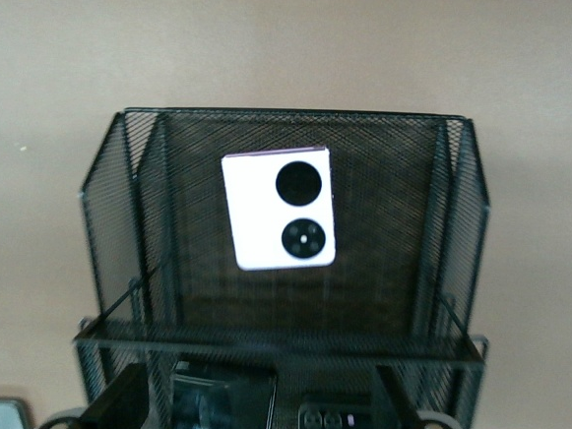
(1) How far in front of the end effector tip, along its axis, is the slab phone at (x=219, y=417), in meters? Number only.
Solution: 0.090
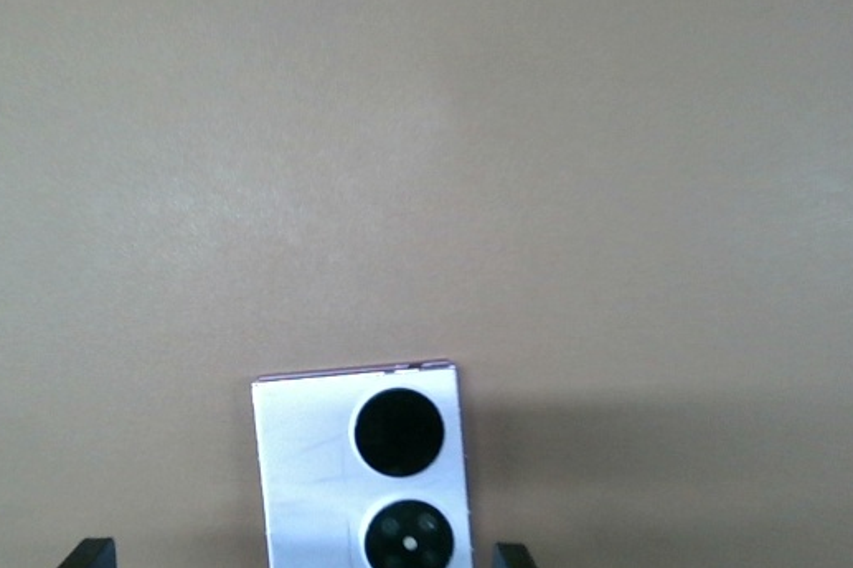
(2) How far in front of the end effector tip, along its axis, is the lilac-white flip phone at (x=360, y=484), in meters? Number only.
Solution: 0.059
